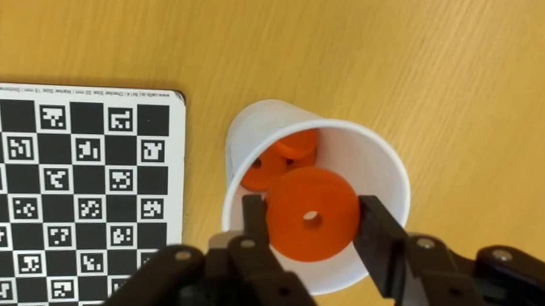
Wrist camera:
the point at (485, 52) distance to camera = 31 cm
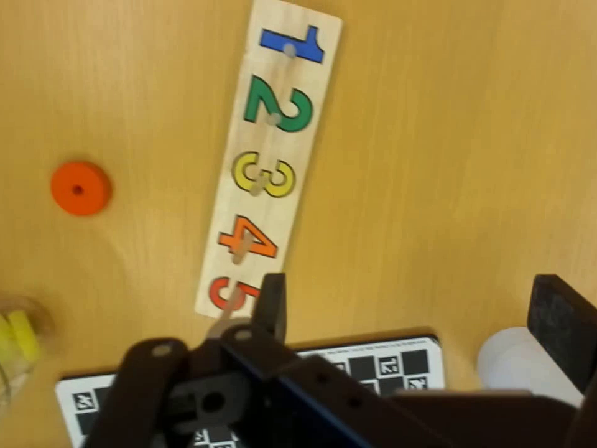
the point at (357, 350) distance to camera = 34 cm
